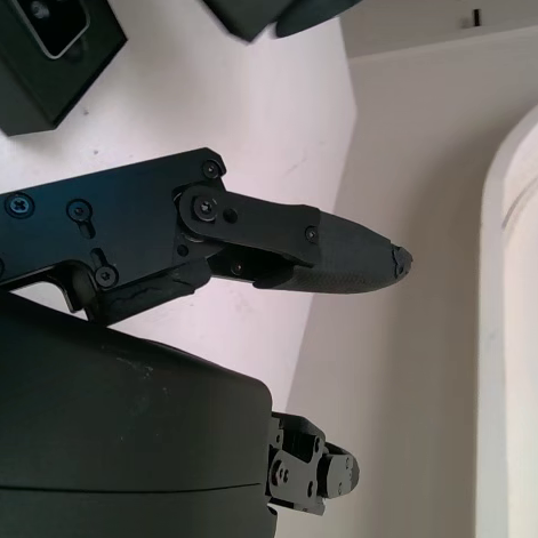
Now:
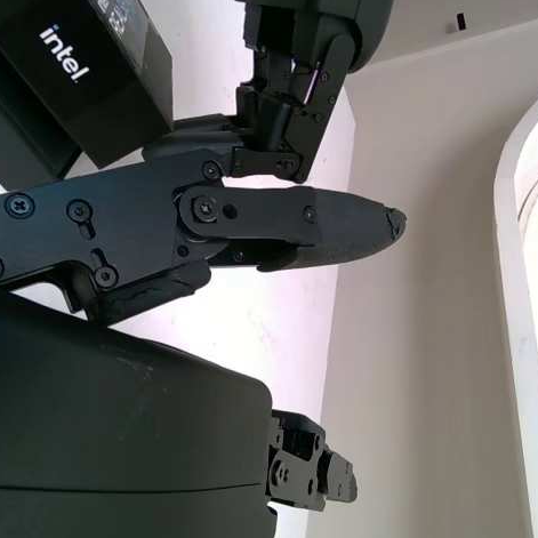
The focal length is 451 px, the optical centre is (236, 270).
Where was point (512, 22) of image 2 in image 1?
[526, 24]
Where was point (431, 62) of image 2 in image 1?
[441, 57]
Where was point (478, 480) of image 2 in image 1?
[435, 463]
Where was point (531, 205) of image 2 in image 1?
[520, 208]
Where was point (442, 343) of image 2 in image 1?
[418, 333]
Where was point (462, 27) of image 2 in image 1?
[476, 24]
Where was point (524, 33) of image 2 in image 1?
[536, 37]
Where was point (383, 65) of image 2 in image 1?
[394, 56]
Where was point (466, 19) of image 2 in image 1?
[482, 16]
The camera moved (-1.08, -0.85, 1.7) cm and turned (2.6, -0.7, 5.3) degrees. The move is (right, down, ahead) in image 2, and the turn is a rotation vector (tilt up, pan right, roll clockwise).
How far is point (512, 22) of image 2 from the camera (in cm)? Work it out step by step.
Same point in image 1: (526, 24)
Lens distortion: small
Corrected for the turn = (526, 24) rotated by (-2.6, 0.7, -5.3) degrees = (504, 23)
Parallax in x = 504 − 512 = -8 px, too small to triangulate
Estimated depth ≈ 110.9 cm
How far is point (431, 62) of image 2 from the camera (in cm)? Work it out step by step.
Same point in image 1: (441, 57)
Lens distortion: small
Corrected for the turn = (441, 57) rotated by (-2.6, 0.7, -5.3) degrees = (424, 63)
Parallax in x = 424 − 431 = -7 px, too small to triangulate
Estimated depth ≈ 120.6 cm
